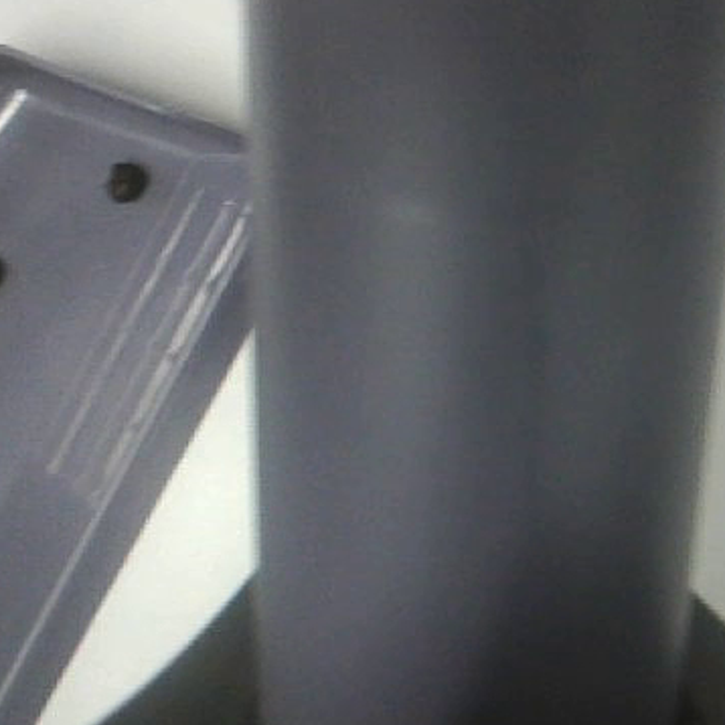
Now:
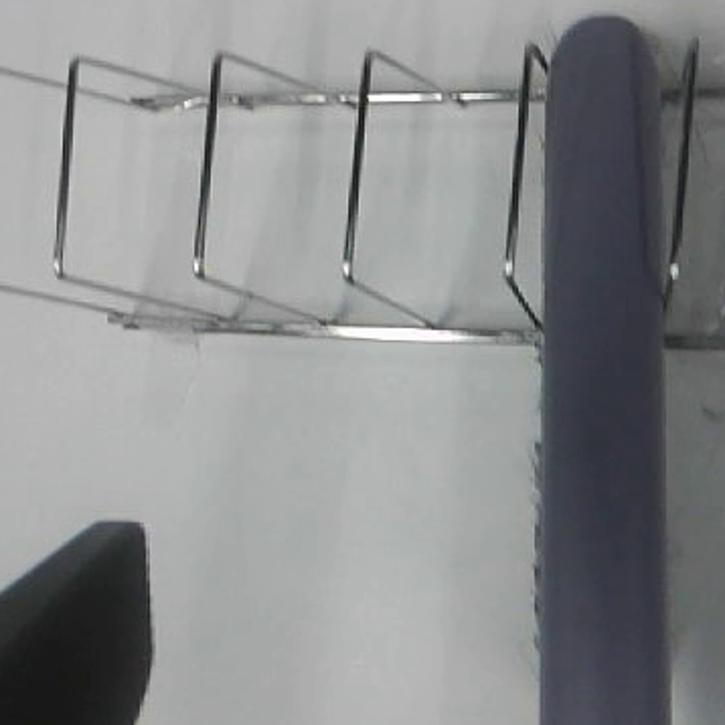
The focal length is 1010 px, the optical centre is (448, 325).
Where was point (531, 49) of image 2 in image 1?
out of view
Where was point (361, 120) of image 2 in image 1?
out of view
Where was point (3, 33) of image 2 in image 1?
out of view
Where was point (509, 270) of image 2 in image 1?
out of view
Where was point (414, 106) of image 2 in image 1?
out of view
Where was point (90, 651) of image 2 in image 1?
on the gripper
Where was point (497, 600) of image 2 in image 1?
out of view
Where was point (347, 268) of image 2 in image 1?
out of view
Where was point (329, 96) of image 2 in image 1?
out of view
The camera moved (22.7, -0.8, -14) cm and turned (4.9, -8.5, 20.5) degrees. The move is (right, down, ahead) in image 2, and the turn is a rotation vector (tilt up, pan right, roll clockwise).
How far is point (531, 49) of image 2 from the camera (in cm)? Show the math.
Same point in image 1: out of view, so can't triangulate
Estimated depth ≈ 31.4 cm
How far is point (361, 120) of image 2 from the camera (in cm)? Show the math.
Same point in image 1: out of view, so can't triangulate
Estimated depth ≈ 30.5 cm
